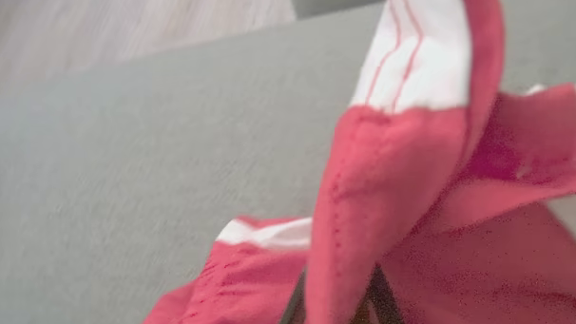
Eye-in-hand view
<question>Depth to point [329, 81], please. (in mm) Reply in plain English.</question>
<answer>The z-distance from the camera to point [329, 81] is 301 millimeters.</answer>
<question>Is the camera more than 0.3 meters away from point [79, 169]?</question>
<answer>Yes.</answer>
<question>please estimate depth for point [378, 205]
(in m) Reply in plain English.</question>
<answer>From where the picture was taken, point [378, 205] is about 0.085 meters away.</answer>
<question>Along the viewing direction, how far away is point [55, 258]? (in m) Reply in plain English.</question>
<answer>The camera sees point [55, 258] at a depth of 0.342 meters.</answer>
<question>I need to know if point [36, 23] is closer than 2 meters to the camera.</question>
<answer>Yes.</answer>
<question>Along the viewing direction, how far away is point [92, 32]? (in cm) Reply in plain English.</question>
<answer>Point [92, 32] is at a depth of 141.0 centimeters.</answer>
